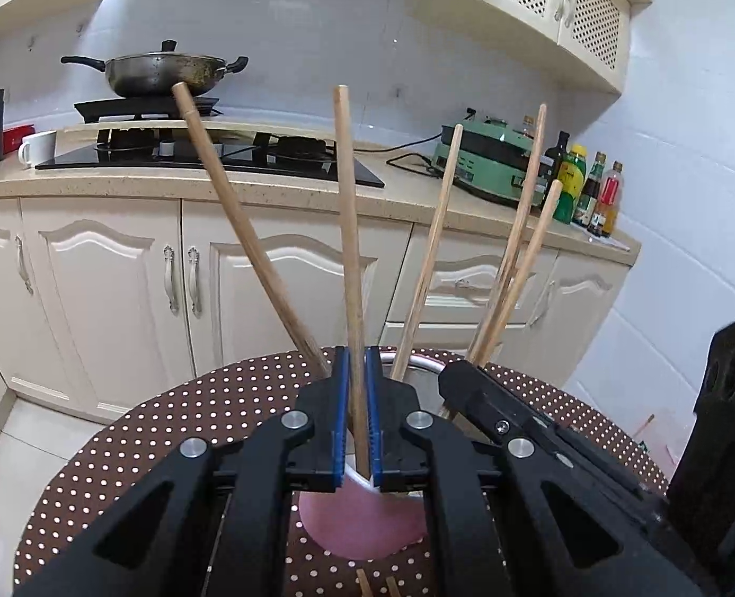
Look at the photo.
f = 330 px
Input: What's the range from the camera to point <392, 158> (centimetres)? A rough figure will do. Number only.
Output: 97
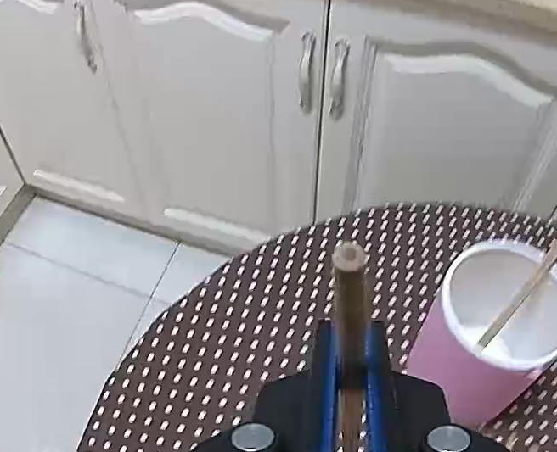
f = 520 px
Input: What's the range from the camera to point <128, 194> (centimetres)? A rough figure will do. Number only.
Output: 115
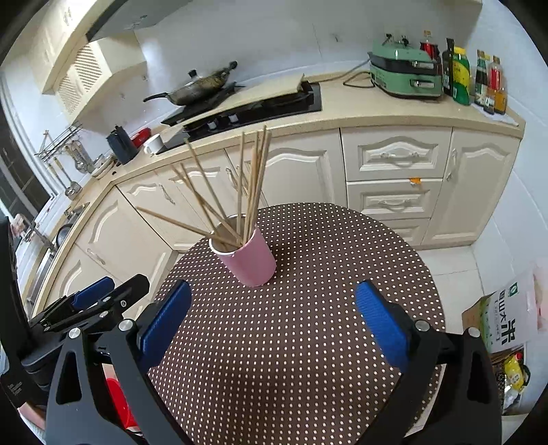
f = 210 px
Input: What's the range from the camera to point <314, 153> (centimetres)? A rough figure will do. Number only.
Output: 65
